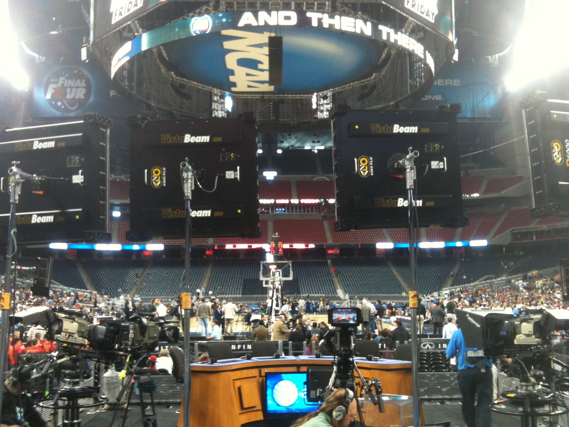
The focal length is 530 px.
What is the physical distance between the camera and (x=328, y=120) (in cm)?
2470

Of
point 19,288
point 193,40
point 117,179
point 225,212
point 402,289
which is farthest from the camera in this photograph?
point 117,179

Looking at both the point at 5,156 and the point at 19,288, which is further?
the point at 19,288

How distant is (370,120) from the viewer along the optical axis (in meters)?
6.67

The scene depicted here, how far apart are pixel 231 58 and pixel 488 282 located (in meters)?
26.2

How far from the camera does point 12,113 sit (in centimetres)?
3504

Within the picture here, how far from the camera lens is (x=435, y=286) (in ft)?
120

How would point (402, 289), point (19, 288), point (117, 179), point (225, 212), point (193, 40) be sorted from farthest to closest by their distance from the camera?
point (117, 179) > point (402, 289) > point (19, 288) > point (193, 40) > point (225, 212)

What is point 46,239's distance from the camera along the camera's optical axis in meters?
7.02

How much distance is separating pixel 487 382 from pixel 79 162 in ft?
19.2

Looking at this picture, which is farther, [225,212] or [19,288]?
[19,288]

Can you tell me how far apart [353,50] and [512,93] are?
81.7ft

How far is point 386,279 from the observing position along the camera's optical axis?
37.8 meters

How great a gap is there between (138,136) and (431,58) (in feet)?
39.8

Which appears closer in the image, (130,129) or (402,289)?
(130,129)

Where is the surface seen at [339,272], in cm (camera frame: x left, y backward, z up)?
(-401, -3911, -432)

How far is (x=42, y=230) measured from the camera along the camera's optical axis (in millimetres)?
7010

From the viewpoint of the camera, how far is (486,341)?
580 centimetres

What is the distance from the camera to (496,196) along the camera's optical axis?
131 feet

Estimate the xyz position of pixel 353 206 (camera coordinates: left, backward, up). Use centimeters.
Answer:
(-84, -654, 9)

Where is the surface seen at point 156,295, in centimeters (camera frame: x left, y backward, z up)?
(840, -3493, -537)

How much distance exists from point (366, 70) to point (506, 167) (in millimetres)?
27293

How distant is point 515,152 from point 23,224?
1552 inches
